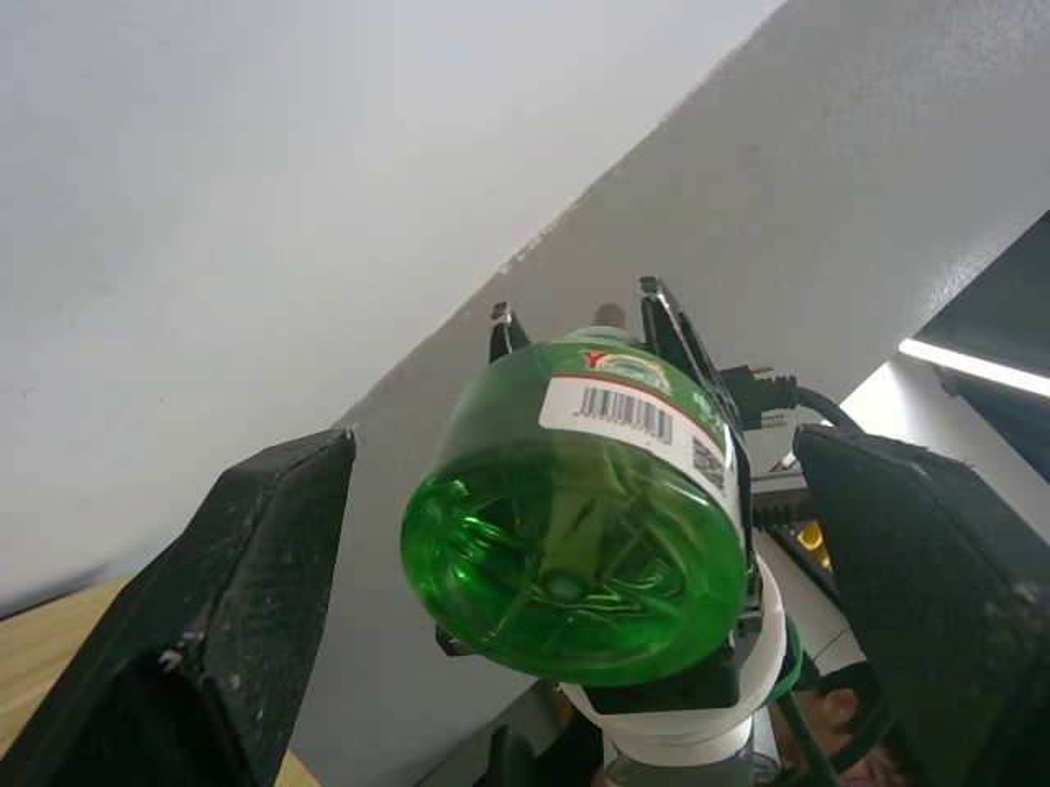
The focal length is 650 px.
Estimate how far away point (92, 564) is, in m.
0.500
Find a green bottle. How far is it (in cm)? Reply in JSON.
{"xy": [575, 540], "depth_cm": 8.9}
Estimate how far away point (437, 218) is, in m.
0.505
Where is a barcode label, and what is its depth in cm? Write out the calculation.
Location: (620, 409)
Opposite edges: (583, 396), (671, 427)
Apparent span = √((671 − 583)² + (427 − 396)²) = 93 px
Real span ≈ 1.3 cm
Depth = focal length × real span / apparent span = 650 × 1.3 / 93 = 9.1 cm
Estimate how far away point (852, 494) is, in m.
0.086
